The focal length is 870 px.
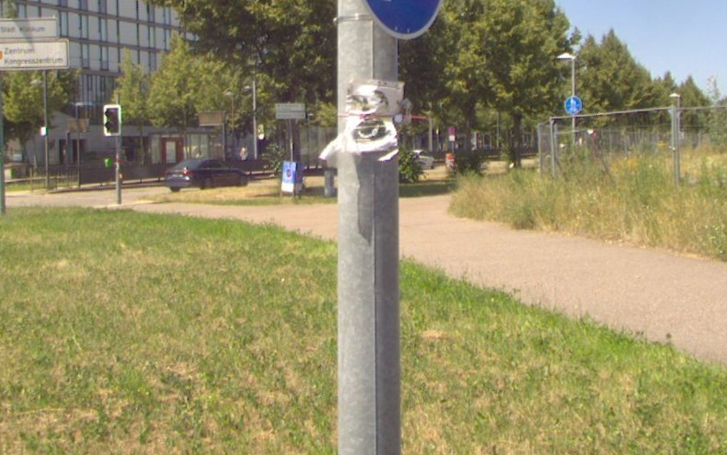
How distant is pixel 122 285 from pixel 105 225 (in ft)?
31.0

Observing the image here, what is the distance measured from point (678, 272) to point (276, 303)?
5.10 m

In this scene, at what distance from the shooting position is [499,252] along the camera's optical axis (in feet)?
41.2

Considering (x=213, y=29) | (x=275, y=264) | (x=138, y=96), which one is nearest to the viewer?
(x=275, y=264)

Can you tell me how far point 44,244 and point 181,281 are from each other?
201 inches

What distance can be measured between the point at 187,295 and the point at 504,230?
8.45 m

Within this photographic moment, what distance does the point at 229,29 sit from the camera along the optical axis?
27664 mm

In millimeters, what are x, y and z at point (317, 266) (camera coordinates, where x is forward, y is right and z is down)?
(10103, -557, 431)

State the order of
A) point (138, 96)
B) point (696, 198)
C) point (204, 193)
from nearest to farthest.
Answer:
point (696, 198)
point (204, 193)
point (138, 96)

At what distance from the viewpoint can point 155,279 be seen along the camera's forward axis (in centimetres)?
924

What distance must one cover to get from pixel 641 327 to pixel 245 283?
12.7 feet

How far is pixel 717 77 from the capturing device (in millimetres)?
66022

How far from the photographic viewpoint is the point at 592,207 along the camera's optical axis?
1421cm

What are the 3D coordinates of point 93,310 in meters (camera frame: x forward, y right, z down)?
(7.37, -2.34, 0.69)

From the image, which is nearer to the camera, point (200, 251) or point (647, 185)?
point (200, 251)

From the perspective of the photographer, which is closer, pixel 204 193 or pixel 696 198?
pixel 696 198

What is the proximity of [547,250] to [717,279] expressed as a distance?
2.94 metres

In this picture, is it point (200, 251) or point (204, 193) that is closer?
point (200, 251)

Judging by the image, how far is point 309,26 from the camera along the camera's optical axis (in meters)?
27.1

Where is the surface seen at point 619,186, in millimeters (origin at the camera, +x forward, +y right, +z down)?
(16374, 4607, -737)

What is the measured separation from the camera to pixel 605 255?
1199cm

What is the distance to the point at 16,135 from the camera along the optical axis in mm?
67514

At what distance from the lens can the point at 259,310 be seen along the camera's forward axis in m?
7.47
